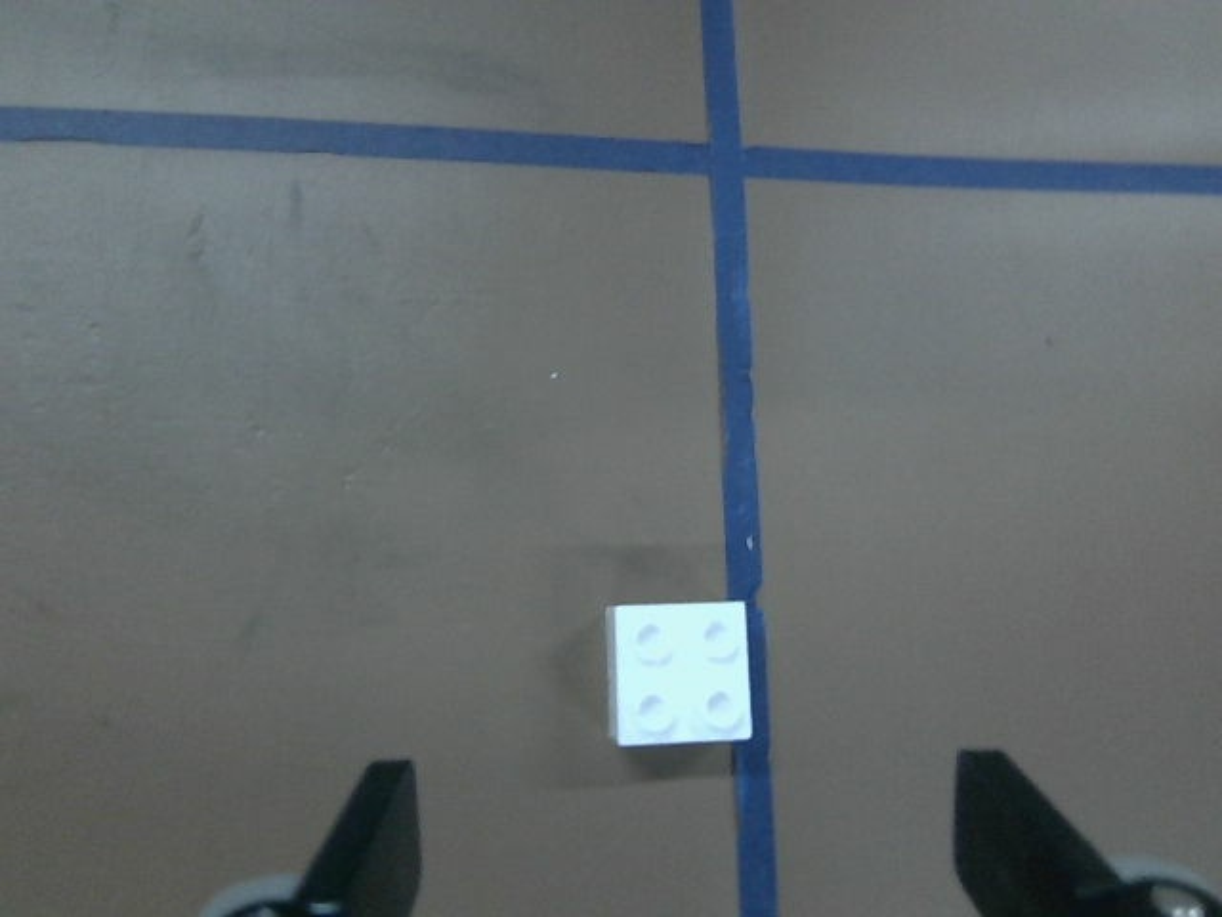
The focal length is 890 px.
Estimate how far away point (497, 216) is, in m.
0.247
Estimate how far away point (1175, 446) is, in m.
0.265
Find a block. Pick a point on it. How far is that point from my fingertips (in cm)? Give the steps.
Where the fingertips would meet: at (680, 778), depth ≈ 16.0 cm
Block: at (676, 658), depth ≈ 21.1 cm
Ahead = object depth − fingertip depth = 21.1 − 16.0 = 5.1 cm
Right of the fingertips ≈ 0.3 cm
Down from the fingertips ≈ -1.0 cm
Total distance = √(ahead² + right² + down²) = √(5.1² + 0.3² + (-1.0)²) = 5.2 cm
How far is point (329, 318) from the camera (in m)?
0.235
